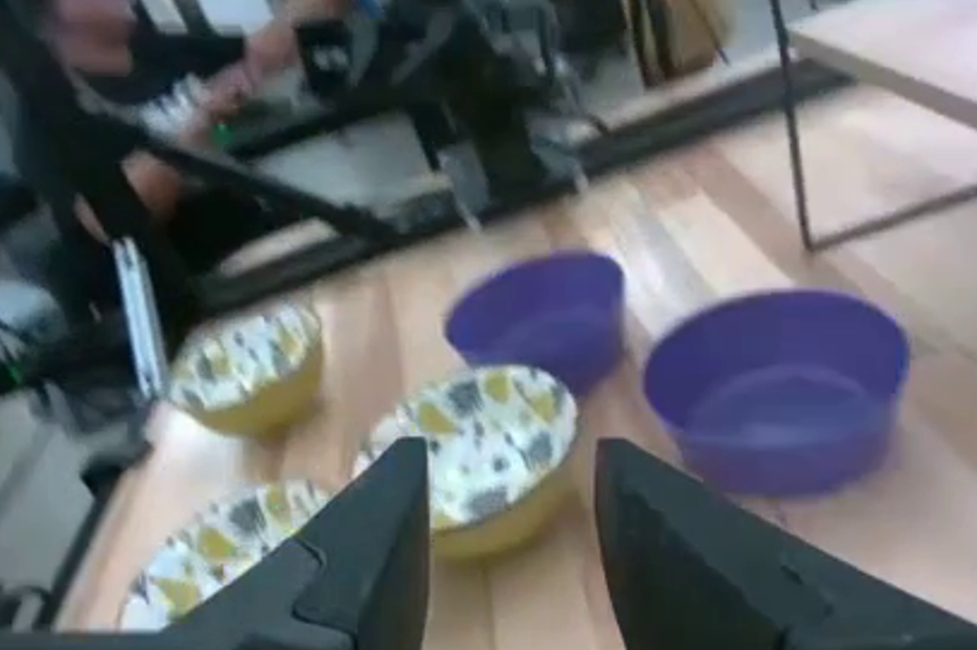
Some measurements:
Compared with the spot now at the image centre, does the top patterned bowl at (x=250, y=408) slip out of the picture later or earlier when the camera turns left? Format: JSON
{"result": "later"}

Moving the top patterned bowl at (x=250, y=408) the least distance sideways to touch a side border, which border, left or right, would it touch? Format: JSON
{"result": "left"}

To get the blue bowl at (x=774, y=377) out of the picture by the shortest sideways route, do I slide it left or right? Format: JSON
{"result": "right"}

